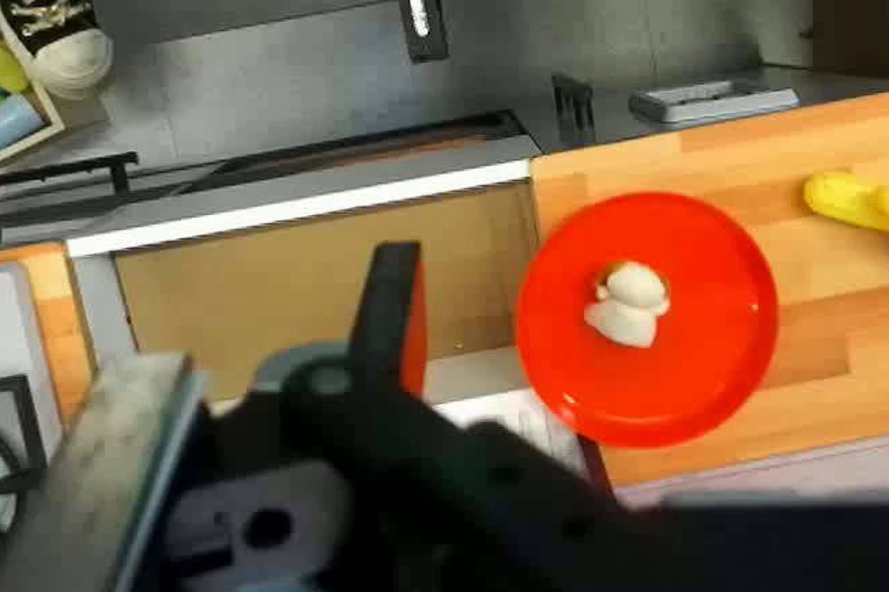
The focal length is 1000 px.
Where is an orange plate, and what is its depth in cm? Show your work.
Position in the image: (707, 361)
Endpoints: (515, 320), (779, 320)
Size in pixels = 779 - 515 = 264 px
Physical size ≈ 18.7 cm
Depth = focal length * physical size / size in pixels = 1000 * 18.7 / 264 = 70.8 cm
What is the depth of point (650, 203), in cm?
69.7
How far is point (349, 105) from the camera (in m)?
1.310
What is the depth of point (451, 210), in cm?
80.2
